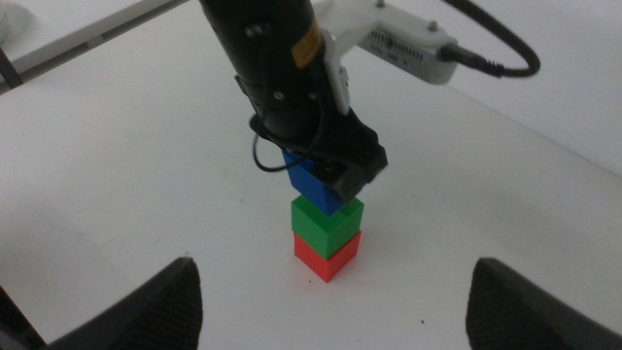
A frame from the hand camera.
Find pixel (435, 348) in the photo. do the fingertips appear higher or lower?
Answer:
higher
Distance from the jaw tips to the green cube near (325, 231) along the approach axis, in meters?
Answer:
0.258 m
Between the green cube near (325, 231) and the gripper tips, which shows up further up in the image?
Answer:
the green cube near (325, 231)
